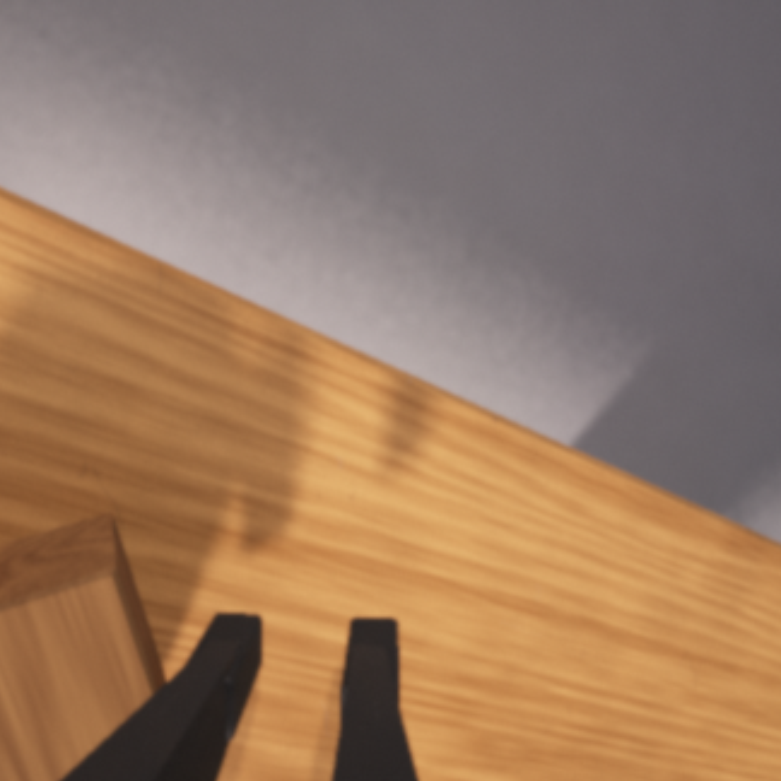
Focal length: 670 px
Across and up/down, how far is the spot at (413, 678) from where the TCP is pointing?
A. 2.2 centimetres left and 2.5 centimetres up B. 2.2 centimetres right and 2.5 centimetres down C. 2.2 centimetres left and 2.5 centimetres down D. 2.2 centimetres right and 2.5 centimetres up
B

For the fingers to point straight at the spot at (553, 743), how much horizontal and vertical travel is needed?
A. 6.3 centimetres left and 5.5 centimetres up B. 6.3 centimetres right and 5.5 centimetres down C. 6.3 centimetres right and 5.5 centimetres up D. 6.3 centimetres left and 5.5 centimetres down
B

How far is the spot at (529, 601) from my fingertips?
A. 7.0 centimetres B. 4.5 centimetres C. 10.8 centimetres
A

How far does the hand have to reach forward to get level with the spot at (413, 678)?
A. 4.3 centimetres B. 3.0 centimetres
B

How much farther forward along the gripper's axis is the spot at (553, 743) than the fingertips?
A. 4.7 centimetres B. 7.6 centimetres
A

